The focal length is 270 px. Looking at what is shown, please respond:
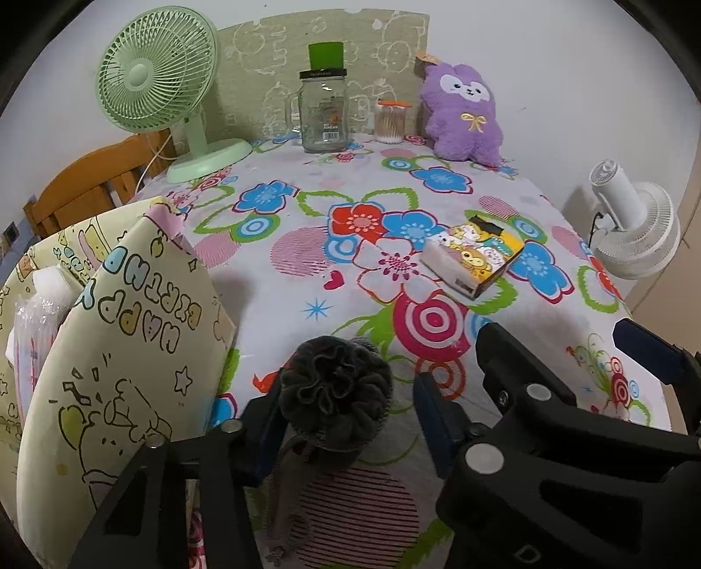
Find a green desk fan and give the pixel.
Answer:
(162, 83)

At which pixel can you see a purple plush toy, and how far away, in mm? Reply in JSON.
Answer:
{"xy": [460, 114], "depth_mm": 319}

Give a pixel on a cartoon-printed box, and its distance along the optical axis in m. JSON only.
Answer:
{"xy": [473, 258], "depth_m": 0.169}

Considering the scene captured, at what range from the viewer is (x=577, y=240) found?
0.774 ft

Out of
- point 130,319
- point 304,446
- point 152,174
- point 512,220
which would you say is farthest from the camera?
point 152,174

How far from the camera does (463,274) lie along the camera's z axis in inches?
6.53

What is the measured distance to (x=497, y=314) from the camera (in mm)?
167

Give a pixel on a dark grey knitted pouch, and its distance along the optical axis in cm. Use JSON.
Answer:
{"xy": [338, 394], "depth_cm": 8.1}

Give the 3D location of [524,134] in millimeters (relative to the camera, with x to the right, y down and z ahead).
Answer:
(381, -384, 418)

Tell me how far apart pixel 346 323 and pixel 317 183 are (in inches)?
8.10

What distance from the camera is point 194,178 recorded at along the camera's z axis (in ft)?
1.148

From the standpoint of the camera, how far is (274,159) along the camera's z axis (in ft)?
1.207

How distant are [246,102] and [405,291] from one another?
1.726 ft

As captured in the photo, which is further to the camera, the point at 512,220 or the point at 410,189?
the point at 410,189

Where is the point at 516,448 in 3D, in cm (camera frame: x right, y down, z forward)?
(3.6, 3.1, 4.5)

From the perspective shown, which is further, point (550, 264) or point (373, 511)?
point (550, 264)

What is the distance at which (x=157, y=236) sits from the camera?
82 millimetres

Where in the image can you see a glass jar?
[324, 114]

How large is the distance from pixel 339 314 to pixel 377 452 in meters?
0.086

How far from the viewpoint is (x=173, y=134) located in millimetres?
429

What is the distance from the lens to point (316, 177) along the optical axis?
30.7 cm

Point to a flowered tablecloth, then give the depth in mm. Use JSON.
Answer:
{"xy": [307, 272], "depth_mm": 195}

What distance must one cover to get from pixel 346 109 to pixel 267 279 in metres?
0.318
